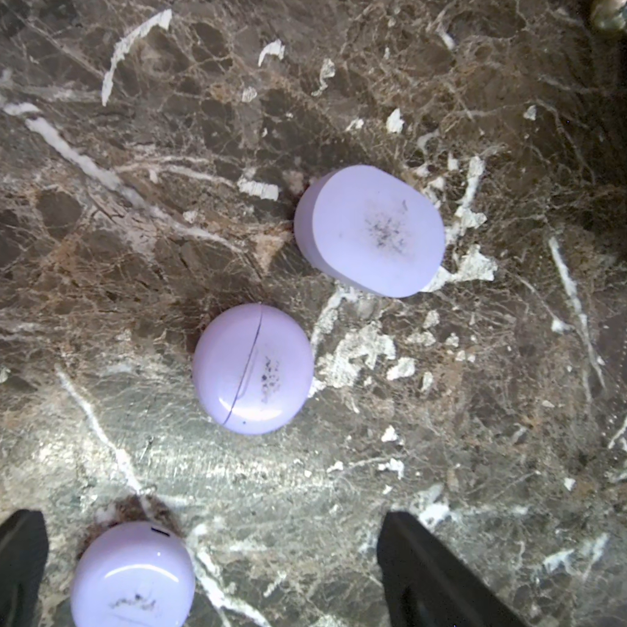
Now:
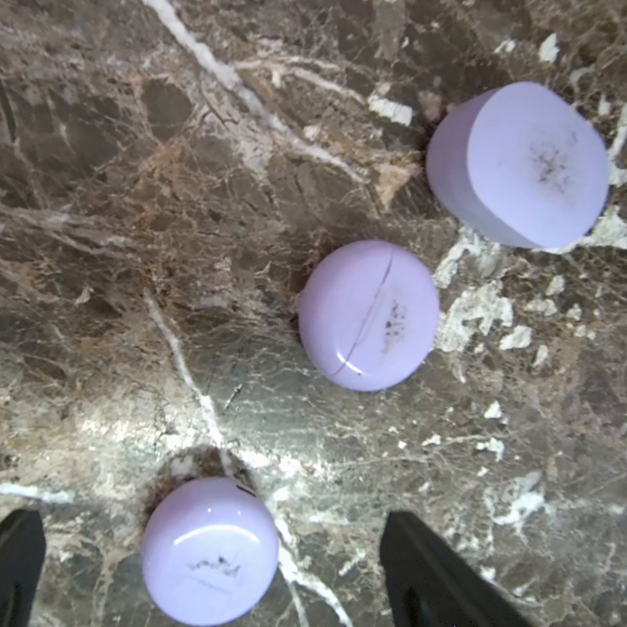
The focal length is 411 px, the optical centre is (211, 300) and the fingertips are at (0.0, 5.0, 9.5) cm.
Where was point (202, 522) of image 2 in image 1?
[120, 564]
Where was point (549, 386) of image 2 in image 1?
[438, 407]
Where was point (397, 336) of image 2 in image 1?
[273, 387]
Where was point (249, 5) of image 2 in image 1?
[122, 119]
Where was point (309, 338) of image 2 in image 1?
[200, 394]
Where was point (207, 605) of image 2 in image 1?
out of view
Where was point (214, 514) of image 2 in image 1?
[131, 555]
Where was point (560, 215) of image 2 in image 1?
[402, 270]
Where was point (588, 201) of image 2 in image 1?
[426, 255]
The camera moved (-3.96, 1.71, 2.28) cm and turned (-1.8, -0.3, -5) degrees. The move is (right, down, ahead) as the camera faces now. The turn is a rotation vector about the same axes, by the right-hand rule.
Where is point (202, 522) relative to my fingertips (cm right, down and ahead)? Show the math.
Same point in image 1: (120, 564)
Lens distortion: small
Without the rotation = (120, 564) rotated by (1.8, 0.3, 5) degrees = (102, 537)
Parallax in x = 102 − 202 = -100 px
Pixels from centre = 102 − 211 = -109 px
Depth = (focal length × move right − pixels from centre × move ahead) ÷ parallax = (411 × (-3.96) − (-109) × 2.28) ÷ (-100) = (-1627.56 − (-248.52)) ÷ (-100) = -1379.04 ÷ (-100) = 13.8 cm
Right of the camera ≈ -0.3 cm
Down from the camera ≈ 7.0 cm
From the fingertips = (right, down, depth) − fingertips = (-0.3, 7.0, 13.8) − (0.0, 5.0, 9.5) = (-0.3, 2.0, 4.3) cm
If I closed now, would that point be between the fingertips? no
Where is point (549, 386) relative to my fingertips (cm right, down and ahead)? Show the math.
Same point in image 1: (438, 407)
Lens distortion: small
Without the rotation = (438, 407) rotated by (1.8, 0.3, 5) degrees = (429, 413)
Parallax in x = 429 − 549 = -120 px
Pixels from centre = 429 − 211 = 218 px
Depth = (focal length × move right − pixels from centre × move ahead) ÷ parallax = (411 × (-3.96) − 218 × 2.28) ÷ (-120) = (-1627.56 − 497.04) ÷ (-120) = -2124.6 ÷ (-120) = 17.7 cm
Right of the camera ≈ 14.6 cm
Down from the camera ≈ 3.5 cm
From the fingertips = (right, down, depth) − fingertips = (14.6, 3.5, 17.7) − (0.0, 5.0, 9.5) = (14.6, -1.5, 8.2) cm
If I closed now, would that point be between the fingertips? no
